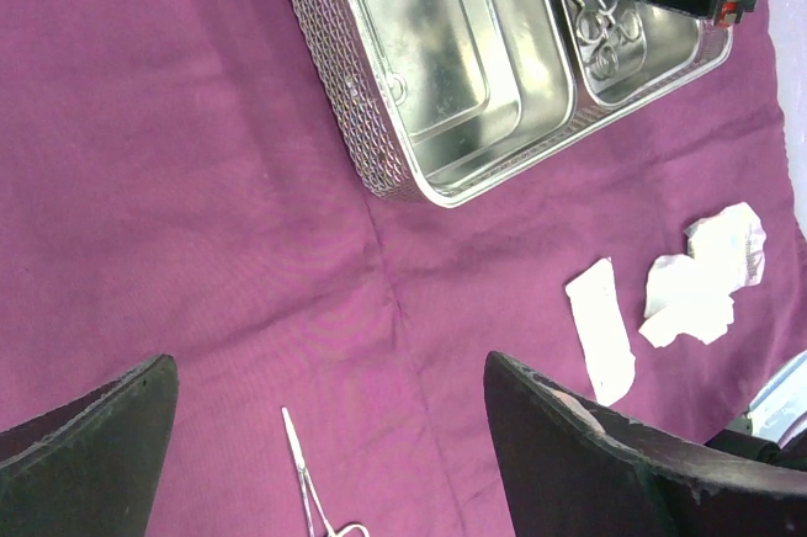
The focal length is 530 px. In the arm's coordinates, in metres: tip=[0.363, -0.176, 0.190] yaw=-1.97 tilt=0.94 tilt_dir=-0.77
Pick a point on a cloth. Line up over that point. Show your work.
Cloth: at (89, 206)
Going straight down, the gripper lands at: (192, 321)
Offset right in the image: about -0.055 m
Offset up in the image: about 0.063 m
Image right, in the arm's axes = (cos(yaw), sin(yaw)) = (cos(-1.97), sin(-1.97)) = (-0.389, -0.921)
Image up, in the arm's axes = (-sin(yaw), cos(yaw)) = (0.921, -0.389)
Move = offset right * image right + offset up * image up = -0.055 * (-0.389, -0.921) + 0.063 * (0.921, -0.389) = (0.079, 0.026) m
Target = tip + move = (0.363, -0.176) + (0.079, 0.026) = (0.442, -0.150) m
Distance to move = sqrt(0.079^2 + 0.026^2) = 0.083 m
Lined up to begin with (within 0.02 m)? 0.083 >= 0.02, so no
